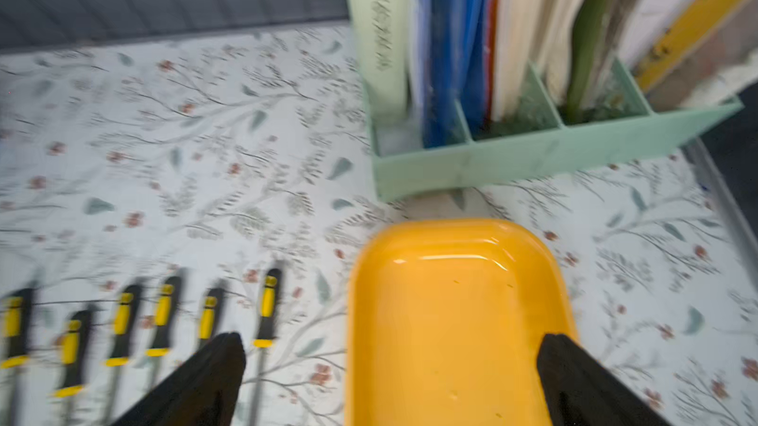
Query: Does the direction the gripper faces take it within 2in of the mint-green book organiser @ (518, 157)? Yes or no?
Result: no
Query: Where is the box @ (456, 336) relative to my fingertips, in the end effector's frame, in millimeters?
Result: right: 54, then down: 164, then forward: 130
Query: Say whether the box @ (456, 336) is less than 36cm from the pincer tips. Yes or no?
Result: yes
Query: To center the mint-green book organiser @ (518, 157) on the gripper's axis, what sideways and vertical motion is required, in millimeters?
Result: right: 114, then down: 36
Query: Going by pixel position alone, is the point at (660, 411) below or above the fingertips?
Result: below
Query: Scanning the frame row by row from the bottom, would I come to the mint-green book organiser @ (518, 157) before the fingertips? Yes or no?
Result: no
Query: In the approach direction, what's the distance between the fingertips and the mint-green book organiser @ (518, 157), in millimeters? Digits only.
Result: 210
